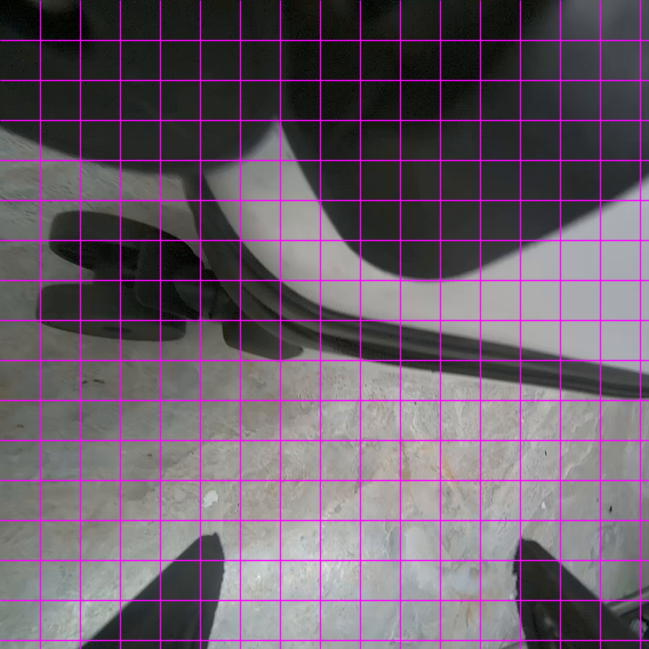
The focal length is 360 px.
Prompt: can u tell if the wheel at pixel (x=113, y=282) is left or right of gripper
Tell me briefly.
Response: I'd say left.

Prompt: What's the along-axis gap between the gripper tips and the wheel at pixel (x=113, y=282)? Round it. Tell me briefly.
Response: It's 0.09 metres.

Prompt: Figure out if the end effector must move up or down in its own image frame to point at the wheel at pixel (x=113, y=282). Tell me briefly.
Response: Camera frame says up.

